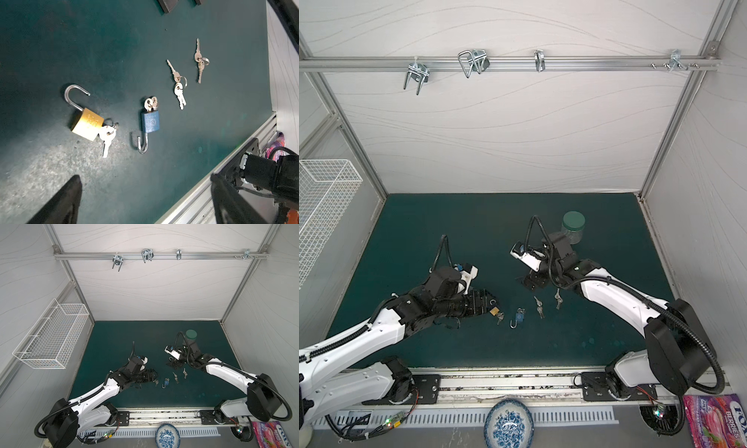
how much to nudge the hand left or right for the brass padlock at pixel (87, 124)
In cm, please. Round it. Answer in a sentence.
To line the gripper up with the brass padlock at pixel (87, 124), it needs to move 6 cm to the left.
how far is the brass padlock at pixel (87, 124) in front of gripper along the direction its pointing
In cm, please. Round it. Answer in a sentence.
For the fingertips to be even with the brass padlock at pixel (87, 124), the arm must advance 7 cm.
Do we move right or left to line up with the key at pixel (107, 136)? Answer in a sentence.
In the photo, the key at pixel (107, 136) is found to the left of the gripper.
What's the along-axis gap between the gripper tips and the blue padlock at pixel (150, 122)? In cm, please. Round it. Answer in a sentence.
In the gripper's forward direction, the gap from the tips to the blue padlock at pixel (150, 122) measures 12 cm.
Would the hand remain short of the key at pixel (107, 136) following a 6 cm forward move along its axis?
yes
